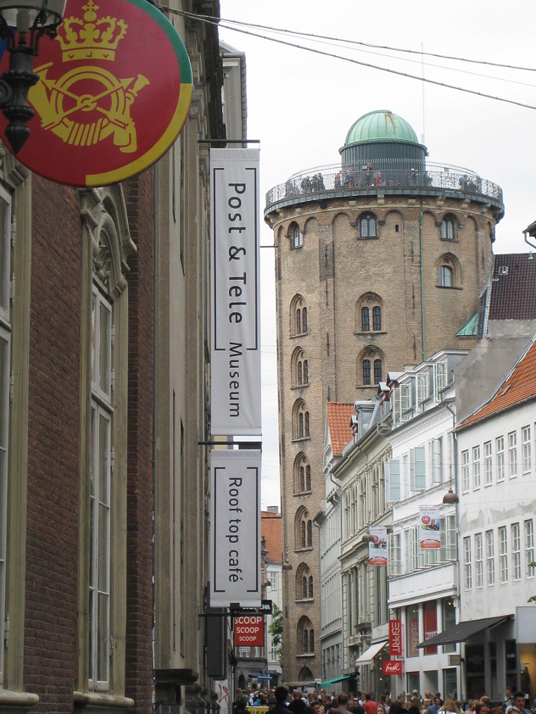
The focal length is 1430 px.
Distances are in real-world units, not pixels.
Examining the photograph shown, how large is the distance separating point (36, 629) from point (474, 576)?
1707 inches

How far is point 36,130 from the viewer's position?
5.38 meters

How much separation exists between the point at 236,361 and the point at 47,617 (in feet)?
33.8

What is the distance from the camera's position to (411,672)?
2228 inches

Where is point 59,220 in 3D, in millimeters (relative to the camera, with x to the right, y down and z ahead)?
(-1240, -816, 8510)

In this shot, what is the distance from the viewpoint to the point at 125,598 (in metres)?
10.9

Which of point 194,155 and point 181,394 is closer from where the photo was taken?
point 181,394

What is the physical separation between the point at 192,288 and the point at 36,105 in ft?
51.6

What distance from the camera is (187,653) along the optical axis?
62.2 ft

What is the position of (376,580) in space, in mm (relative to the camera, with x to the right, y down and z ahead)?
(4808, 9938, 63755)

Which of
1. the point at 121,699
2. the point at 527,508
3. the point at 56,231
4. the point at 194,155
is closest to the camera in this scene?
the point at 56,231

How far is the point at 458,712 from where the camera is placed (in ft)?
64.1

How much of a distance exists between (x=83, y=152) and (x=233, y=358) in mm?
12850

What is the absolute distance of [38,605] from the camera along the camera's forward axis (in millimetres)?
7738

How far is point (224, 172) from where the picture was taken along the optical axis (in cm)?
1870

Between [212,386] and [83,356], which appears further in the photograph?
[212,386]

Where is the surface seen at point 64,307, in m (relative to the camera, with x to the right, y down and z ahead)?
(-1.22, -0.30, 8.56)

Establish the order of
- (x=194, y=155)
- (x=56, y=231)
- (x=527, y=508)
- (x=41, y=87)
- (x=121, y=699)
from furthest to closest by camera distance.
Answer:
(x=527, y=508), (x=194, y=155), (x=121, y=699), (x=56, y=231), (x=41, y=87)

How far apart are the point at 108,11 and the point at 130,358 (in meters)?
5.79

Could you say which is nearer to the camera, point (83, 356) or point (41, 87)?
point (41, 87)

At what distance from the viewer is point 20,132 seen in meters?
3.92

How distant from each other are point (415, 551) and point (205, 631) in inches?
1359

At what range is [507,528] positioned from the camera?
155 ft
